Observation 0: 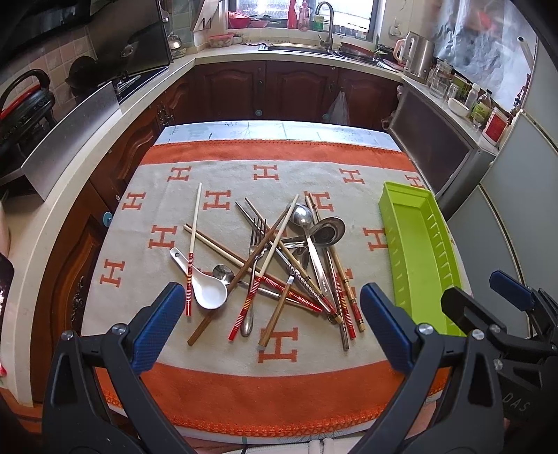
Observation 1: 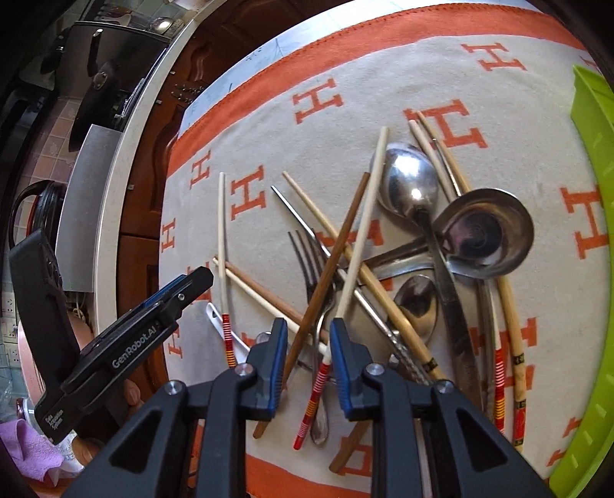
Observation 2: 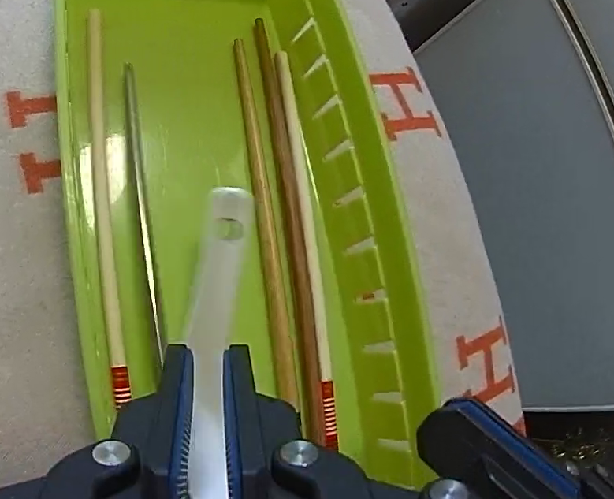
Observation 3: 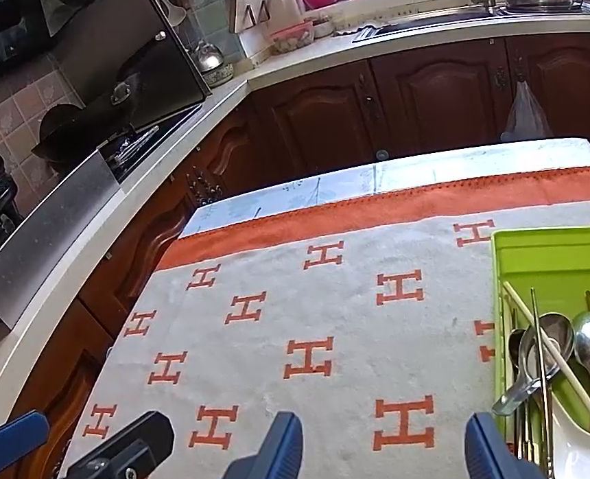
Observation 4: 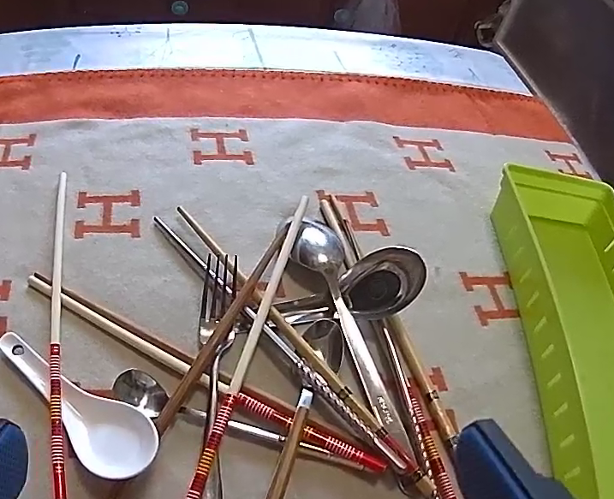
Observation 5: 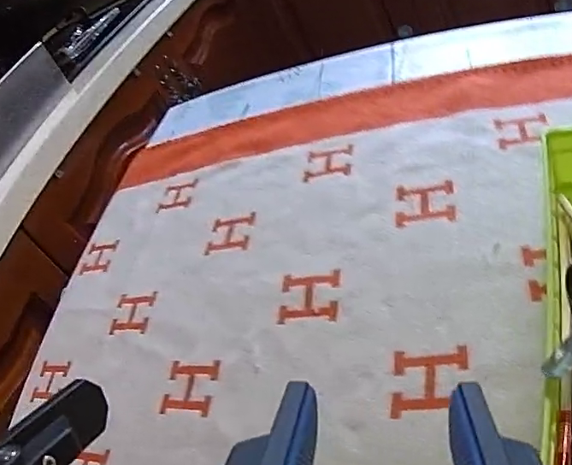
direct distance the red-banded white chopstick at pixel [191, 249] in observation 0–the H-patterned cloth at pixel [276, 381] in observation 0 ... 8.3in.
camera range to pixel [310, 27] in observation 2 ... 8.1in.
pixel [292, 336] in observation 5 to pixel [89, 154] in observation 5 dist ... 18.8in.
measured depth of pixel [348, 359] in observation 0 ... 8.5in.
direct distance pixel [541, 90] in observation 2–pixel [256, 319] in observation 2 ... 20.1in.
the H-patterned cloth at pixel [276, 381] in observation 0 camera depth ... 7.9in.
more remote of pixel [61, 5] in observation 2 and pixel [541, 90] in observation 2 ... Pixel [541, 90] in observation 2.
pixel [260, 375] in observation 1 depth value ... 3.1in.
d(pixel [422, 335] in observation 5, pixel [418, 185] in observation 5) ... 5.5in.
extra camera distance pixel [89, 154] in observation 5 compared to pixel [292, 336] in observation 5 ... 13.4in.
